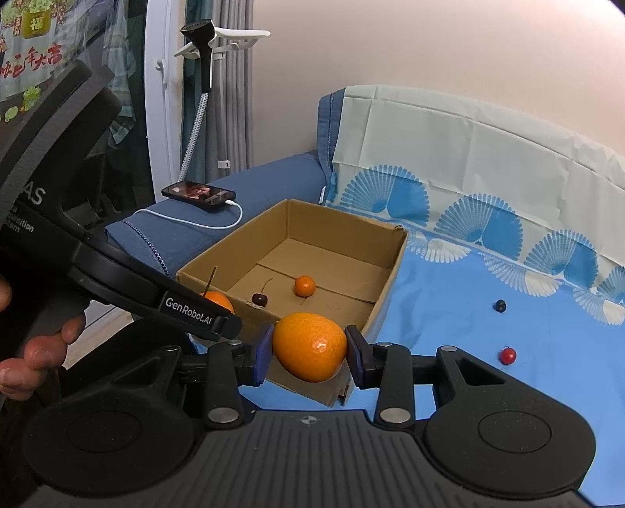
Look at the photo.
The camera's distance to pixel (453, 136) is greater than its distance to the smooth oval orange citrus seen at (309, 346) by 56.1 cm.
The camera's distance to pixel (389, 272) is greater than its distance to pixel (329, 310) by 9.7 cm.
The camera's distance to pixel (296, 133) is greater than its distance to pixel (214, 142) by 14.7 cm.
